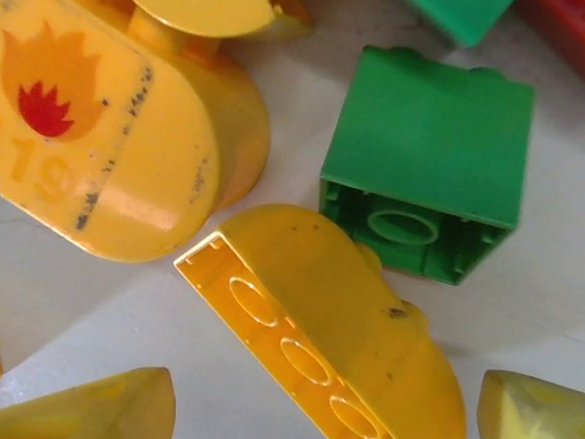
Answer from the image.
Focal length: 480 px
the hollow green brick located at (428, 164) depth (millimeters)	75
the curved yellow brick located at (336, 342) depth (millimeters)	81
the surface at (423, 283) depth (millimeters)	111
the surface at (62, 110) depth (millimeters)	82
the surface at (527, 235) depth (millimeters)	102
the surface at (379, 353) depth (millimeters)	85
